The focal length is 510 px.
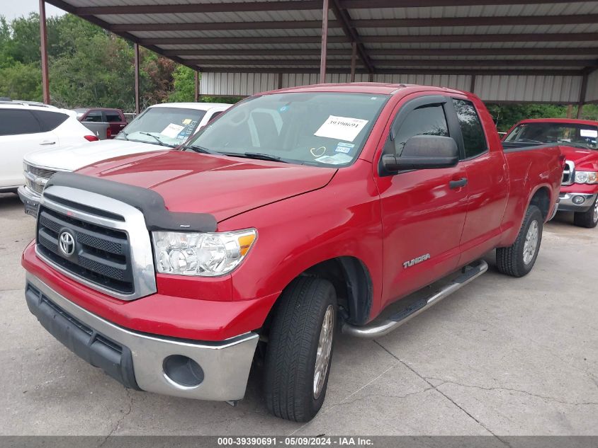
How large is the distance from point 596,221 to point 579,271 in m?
3.38

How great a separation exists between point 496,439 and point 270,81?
67.3ft

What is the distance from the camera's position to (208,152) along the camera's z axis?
3494 mm

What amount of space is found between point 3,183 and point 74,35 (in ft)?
156

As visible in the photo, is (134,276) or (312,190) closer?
(134,276)

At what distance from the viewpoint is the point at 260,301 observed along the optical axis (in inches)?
89.2

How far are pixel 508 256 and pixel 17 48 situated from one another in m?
67.5

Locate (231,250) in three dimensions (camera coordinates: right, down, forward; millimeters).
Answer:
(-297, 118, 2228)

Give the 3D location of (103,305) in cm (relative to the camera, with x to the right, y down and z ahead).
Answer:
(-90, 37, 232)

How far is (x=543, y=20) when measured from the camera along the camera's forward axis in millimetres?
11895

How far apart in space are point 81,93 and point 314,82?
2984cm

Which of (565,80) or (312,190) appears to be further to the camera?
(565,80)

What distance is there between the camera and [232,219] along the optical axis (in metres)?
2.26

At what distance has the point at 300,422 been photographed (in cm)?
265

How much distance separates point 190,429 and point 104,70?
45.9 meters

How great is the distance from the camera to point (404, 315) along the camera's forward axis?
11.3 ft

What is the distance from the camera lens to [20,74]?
4986 cm

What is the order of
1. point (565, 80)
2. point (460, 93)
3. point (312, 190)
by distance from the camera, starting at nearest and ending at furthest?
point (312, 190), point (460, 93), point (565, 80)

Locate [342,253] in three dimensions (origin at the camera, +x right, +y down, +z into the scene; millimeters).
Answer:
(230, 157, 2688)

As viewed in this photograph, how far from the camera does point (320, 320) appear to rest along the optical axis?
2563 mm

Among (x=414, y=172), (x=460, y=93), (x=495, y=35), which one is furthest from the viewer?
(x=495, y=35)

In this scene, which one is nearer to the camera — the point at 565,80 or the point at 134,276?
the point at 134,276

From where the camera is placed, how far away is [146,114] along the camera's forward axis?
744 cm
